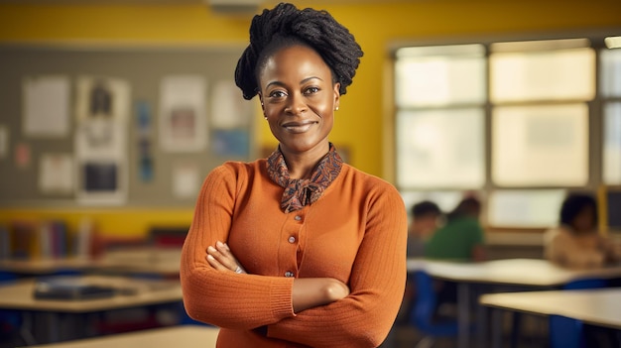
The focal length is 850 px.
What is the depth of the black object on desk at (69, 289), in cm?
406.6
